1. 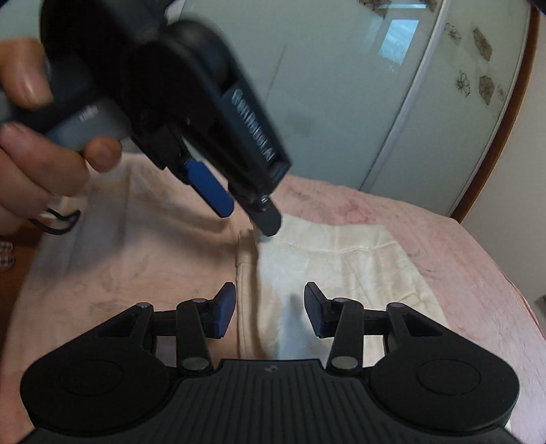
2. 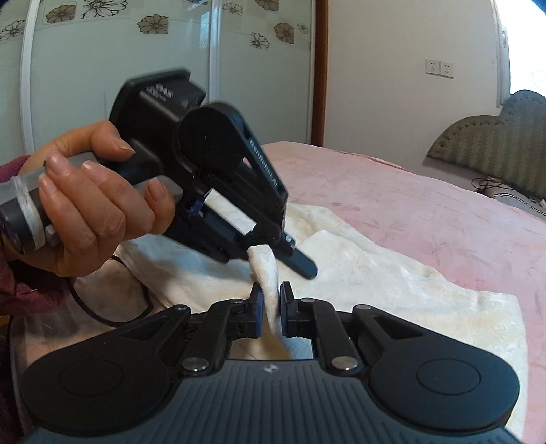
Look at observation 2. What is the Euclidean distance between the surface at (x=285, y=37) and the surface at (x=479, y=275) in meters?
Estimated: 1.565 m.
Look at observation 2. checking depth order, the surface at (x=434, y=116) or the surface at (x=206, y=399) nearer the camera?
The surface at (x=206, y=399) is closer to the camera.
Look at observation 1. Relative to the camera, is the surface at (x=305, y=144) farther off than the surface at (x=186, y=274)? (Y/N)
Y
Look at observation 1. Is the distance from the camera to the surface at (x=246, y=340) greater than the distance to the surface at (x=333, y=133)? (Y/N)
N
